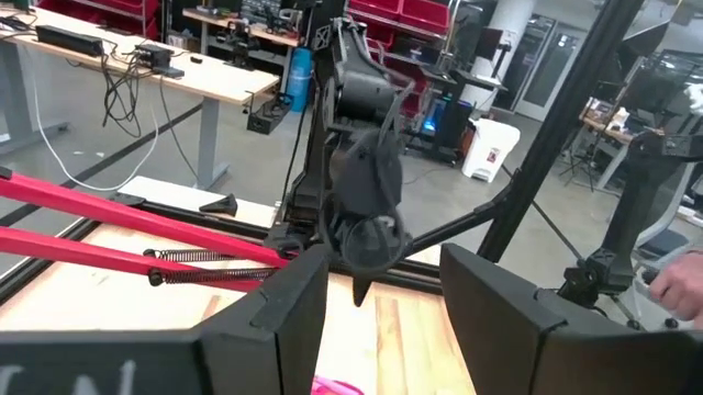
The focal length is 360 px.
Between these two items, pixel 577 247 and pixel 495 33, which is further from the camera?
pixel 495 33

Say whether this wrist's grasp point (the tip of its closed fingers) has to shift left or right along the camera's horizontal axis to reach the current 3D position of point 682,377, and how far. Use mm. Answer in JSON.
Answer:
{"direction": "right", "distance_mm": 24}

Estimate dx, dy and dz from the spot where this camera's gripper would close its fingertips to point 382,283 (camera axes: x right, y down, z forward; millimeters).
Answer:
(47, 148, 607)

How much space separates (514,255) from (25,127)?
11.549 ft

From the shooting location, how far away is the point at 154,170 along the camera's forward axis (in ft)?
7.964

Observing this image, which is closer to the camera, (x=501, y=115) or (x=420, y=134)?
(x=420, y=134)

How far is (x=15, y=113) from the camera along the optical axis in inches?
87.32

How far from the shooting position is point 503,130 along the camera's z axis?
3.628m

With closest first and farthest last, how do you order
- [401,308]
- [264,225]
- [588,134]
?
1. [401,308]
2. [264,225]
3. [588,134]

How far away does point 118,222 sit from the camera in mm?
211

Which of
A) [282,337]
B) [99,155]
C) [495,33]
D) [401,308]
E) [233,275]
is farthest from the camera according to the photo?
[495,33]

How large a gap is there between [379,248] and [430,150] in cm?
382.3

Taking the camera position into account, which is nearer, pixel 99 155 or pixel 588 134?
pixel 99 155

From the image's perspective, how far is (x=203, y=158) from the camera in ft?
7.339

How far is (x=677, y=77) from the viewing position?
14.041 ft

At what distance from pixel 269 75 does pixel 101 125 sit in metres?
1.533

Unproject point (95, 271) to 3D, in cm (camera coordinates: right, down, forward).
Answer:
(-41.1, 11.2, 55.7)

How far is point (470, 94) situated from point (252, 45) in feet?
8.200

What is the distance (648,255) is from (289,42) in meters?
3.414

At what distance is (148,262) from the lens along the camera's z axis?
9.34 inches

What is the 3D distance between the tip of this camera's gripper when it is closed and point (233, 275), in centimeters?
20.3

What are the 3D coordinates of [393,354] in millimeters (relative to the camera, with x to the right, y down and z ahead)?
(63, 249, 572)

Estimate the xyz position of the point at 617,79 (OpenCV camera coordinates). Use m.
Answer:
(3.348, -1.541, 4.468)

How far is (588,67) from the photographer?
0.514 meters

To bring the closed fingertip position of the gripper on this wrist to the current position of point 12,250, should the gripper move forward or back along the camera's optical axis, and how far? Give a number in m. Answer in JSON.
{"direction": "forward", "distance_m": 0.077}

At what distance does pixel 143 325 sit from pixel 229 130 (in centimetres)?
306.6

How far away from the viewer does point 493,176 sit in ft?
12.712
